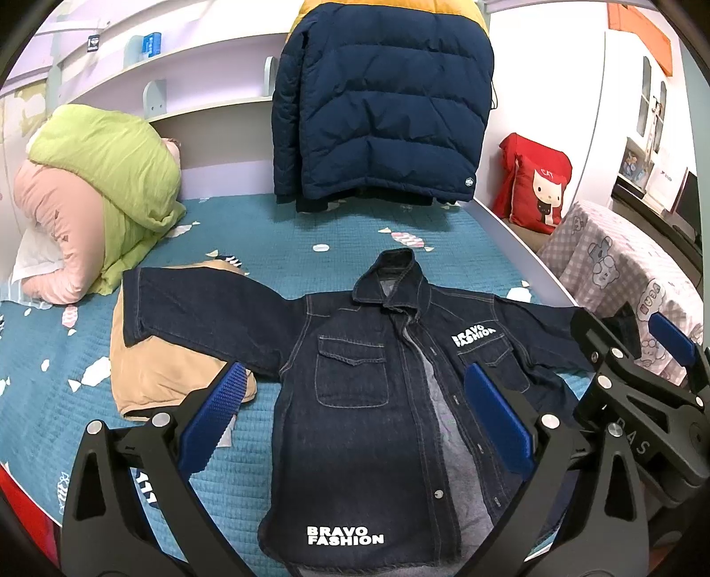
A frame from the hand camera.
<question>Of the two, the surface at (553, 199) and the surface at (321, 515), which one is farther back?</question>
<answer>The surface at (553, 199).</answer>
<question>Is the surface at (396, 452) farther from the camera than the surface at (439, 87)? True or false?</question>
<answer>False.</answer>
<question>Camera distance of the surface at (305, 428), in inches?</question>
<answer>14.2 inches.</answer>
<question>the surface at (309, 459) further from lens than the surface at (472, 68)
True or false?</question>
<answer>False.</answer>
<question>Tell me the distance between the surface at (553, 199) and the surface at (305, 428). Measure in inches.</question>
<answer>49.9 inches.</answer>
